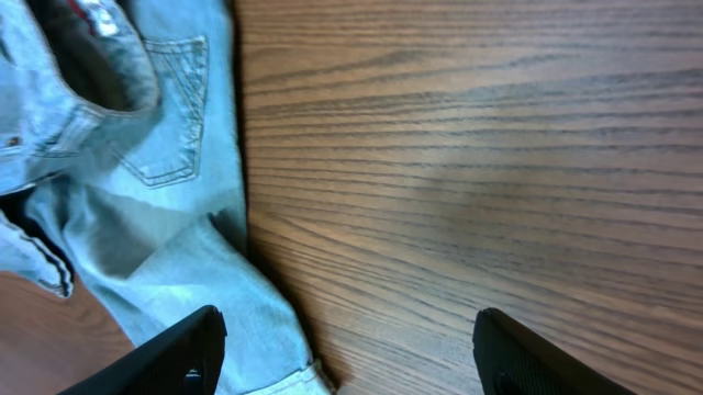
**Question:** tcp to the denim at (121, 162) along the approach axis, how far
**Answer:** 9.2 inches

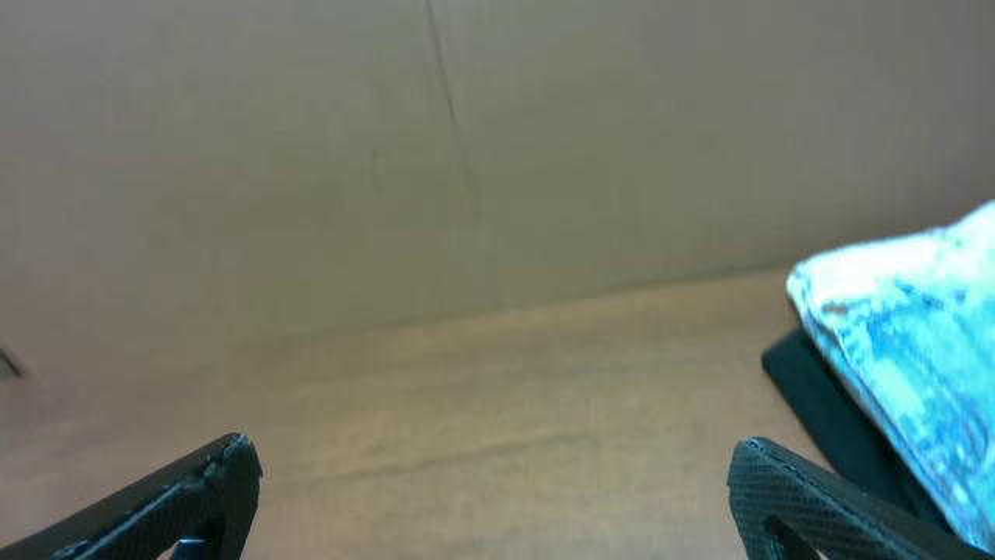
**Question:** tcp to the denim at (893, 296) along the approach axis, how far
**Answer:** 9.9 inches

